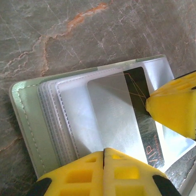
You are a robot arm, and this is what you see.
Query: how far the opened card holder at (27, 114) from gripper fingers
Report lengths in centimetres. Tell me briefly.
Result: roughly 5.0 cm
